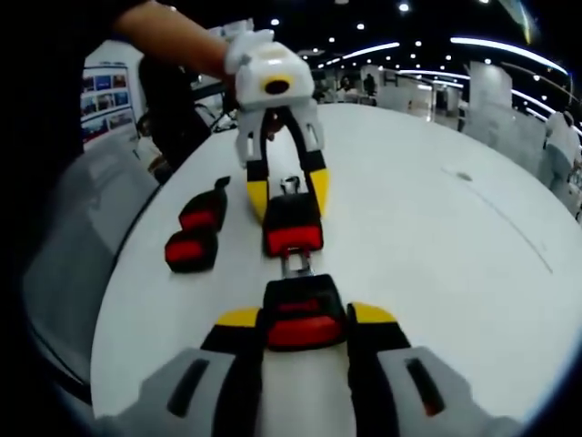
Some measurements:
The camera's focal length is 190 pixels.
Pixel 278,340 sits 9 cm from the camera.
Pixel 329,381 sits 9 cm from the camera.
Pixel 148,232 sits 23 cm from the camera.
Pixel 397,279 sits 14 cm from the camera.
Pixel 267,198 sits 20 cm from the camera.
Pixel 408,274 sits 14 cm from the camera.
